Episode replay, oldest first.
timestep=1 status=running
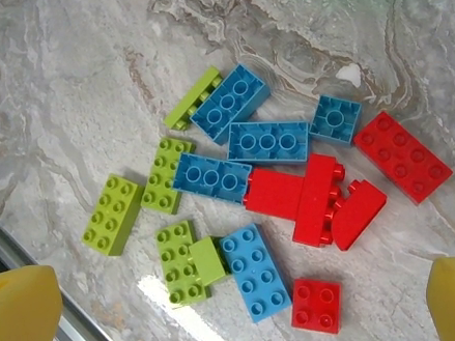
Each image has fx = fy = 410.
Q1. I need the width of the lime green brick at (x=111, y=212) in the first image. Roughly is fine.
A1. I'd say 4 cm.

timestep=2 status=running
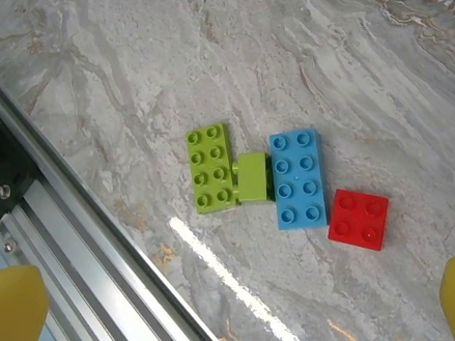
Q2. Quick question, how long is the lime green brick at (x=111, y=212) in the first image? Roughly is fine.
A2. It's about 6 cm long.

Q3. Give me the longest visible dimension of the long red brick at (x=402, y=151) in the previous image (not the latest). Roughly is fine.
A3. 6 cm, roughly.

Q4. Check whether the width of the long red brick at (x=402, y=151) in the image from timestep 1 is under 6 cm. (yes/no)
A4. Yes

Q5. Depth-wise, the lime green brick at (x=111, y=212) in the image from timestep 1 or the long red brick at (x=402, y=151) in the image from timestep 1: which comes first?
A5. The long red brick, I think.

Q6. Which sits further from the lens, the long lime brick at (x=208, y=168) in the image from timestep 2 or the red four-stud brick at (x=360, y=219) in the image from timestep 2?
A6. It's the long lime brick.

